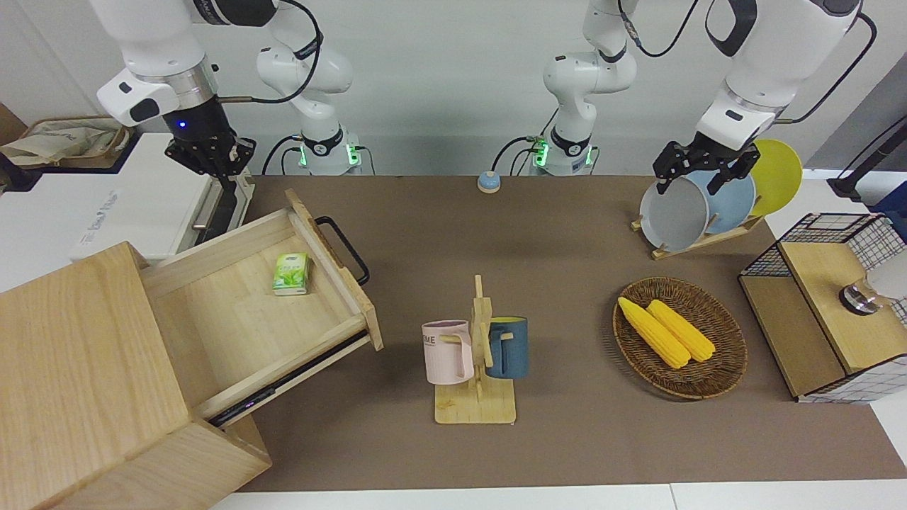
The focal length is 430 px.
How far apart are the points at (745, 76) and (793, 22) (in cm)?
7.8
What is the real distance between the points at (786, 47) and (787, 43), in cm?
0.4
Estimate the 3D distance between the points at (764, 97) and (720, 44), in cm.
9.8
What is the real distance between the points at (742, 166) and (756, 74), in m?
0.198
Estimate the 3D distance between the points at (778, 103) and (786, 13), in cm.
11.1
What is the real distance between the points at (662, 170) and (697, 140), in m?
0.065
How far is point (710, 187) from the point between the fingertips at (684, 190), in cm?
4.4
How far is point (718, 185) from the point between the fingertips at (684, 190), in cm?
5.1
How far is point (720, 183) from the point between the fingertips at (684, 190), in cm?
5.4
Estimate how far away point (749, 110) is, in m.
0.580
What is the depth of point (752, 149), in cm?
69.0
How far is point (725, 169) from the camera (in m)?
0.706
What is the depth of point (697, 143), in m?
0.674
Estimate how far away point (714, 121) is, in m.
0.585
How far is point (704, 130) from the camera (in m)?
0.596
